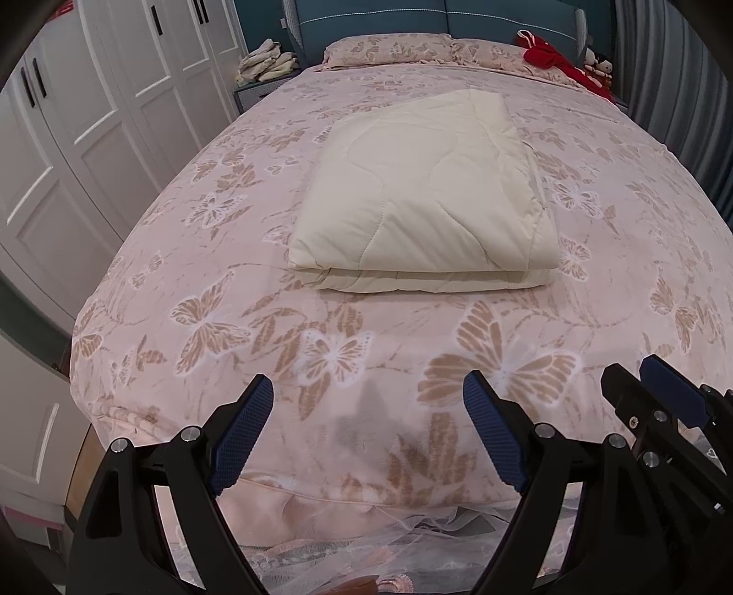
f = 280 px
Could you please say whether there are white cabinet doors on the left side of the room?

Yes, there are white cabinet doors with dark handles on the left.

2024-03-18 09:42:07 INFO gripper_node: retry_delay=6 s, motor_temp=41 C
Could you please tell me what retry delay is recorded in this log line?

The recorded retry delay is 6 s.

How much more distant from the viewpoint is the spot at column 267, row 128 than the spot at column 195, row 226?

8.8 in

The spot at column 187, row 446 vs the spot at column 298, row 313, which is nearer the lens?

the spot at column 187, row 446

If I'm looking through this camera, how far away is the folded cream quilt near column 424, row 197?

8.1 in

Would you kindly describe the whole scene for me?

This is a bedroom with a large bed covered in pink bedding patterned with butterflies and leaves, and a folded cream quilt lies on top. White wardrobes stand on the left, a blue-grey curtain hangs on the right, and the bed has a dark teal headboard. Black gripper parts with dark blue pads are visible in the foreground.

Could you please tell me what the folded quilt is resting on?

On the bed.

